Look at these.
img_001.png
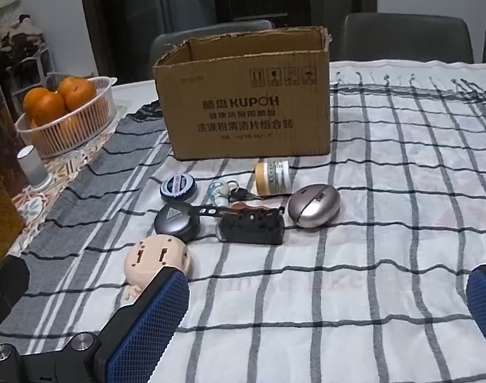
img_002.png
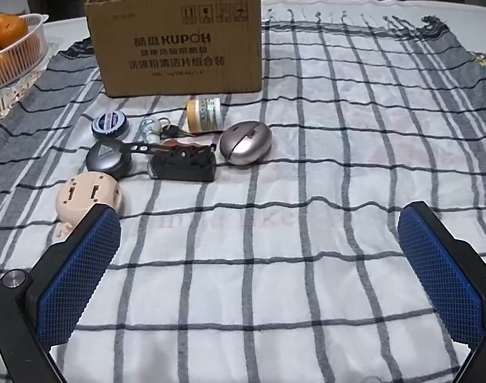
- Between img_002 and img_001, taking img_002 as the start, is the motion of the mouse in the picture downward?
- Yes.
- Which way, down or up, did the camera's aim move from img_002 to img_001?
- Up.
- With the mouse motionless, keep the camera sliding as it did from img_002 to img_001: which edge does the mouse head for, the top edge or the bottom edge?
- The bottom edge.
